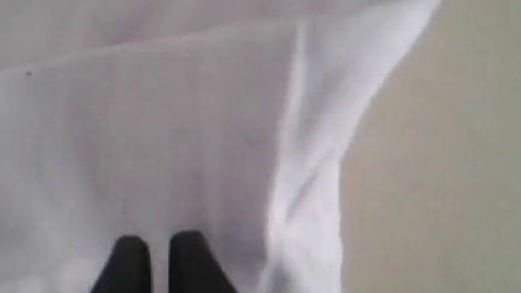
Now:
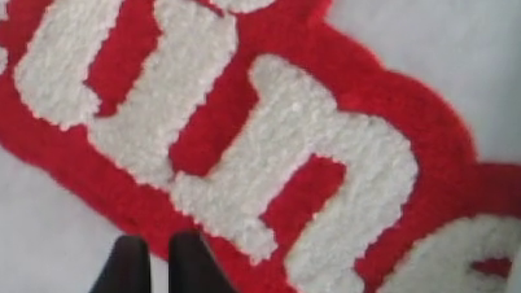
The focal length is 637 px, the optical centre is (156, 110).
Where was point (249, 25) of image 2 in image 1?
out of view
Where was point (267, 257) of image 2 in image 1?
out of view
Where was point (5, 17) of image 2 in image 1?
out of view
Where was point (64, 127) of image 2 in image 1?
out of view
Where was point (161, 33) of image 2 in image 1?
out of view
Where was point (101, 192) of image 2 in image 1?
out of view
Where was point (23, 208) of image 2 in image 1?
out of view
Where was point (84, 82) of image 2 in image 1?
out of view
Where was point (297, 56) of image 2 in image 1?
out of view
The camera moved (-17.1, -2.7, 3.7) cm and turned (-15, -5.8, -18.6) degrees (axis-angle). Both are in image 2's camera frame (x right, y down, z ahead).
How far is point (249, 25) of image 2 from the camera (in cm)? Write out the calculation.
Match in image 1: out of view, so can't triangulate
Depth ≈ 13.0 cm
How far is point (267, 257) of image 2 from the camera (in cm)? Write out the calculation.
Match in image 1: out of view, so can't triangulate
Depth ≈ 14.0 cm
